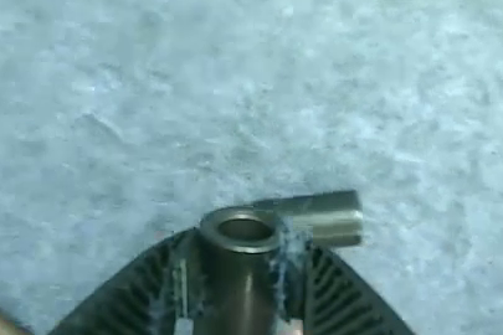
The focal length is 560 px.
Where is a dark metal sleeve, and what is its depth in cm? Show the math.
Location: (232, 240)
Edge pixels: (206, 297), (276, 299)
Size in the image = √((276 - 206)² + (299 - 297)²) = 70 px
True size ≈ 1.5 cm
Distance = focal length × true size / size in the image = 560 × 1.5 / 70 = 12.0 cm
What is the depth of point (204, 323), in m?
0.12
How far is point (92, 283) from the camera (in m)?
0.20
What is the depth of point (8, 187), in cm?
18.5
